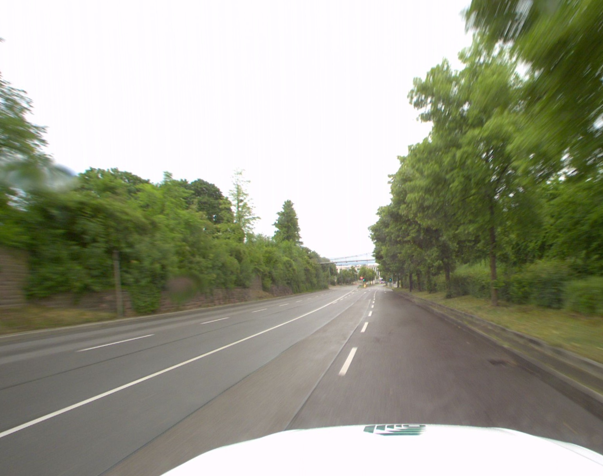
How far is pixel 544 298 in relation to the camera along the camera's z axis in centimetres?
996

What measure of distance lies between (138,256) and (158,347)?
9.76m

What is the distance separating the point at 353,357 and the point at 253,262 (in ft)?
108

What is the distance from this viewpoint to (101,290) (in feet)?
60.0

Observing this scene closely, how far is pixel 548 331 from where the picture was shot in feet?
22.3

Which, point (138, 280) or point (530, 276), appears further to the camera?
point (138, 280)

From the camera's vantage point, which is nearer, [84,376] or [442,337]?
[84,376]

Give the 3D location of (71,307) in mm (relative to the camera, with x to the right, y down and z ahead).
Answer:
(-8796, 2885, 17500)

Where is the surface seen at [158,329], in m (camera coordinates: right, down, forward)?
(-4.85, 3.29, 14.80)

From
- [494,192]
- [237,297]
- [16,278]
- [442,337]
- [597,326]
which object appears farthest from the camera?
[237,297]

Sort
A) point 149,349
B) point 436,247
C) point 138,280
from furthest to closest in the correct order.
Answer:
1. point 436,247
2. point 138,280
3. point 149,349

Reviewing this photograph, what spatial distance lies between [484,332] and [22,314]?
608 inches

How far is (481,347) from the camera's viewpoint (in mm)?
7685

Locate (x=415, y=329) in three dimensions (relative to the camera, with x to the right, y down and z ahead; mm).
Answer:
(3626, 2862, 11382)

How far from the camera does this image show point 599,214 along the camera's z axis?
38.9 feet

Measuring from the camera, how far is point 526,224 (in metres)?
12.0

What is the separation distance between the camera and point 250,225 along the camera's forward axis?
39.3m

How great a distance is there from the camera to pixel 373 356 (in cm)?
758

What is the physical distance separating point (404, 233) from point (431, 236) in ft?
5.32

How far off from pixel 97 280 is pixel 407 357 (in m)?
15.5

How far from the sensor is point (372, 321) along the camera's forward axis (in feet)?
49.5

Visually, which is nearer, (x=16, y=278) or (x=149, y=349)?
(x=149, y=349)

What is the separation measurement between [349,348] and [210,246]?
82.9 feet
